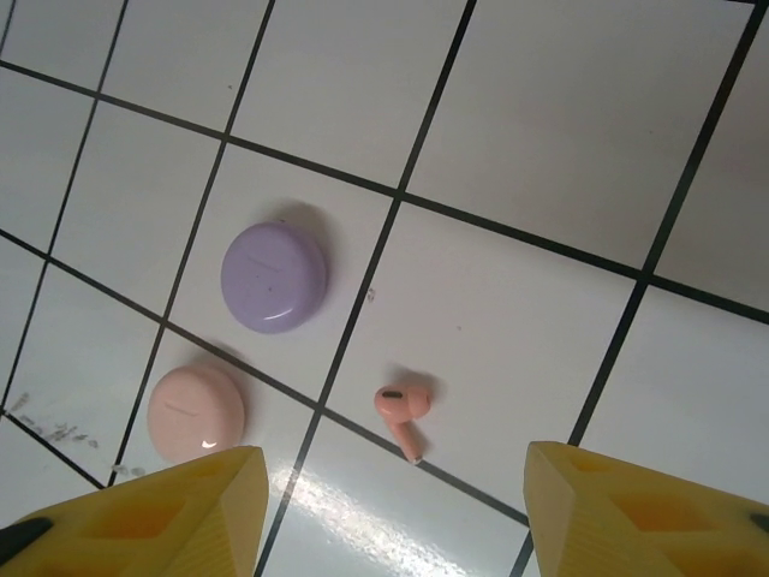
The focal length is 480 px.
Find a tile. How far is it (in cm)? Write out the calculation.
Location: (541, 158)
Opposite edges: (459, 54), (693, 142)
Size in the image = sqrt((693 - 459)**2 + (142 - 54)**2) = 250 px
True size ~ 9.5 cm
Depth = focal length * true size / size in the image = 480 * 9.5 / 250 = 18.2 cm
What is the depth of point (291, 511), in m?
0.21
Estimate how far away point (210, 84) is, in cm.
24.2
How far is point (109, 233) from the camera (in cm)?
26.4
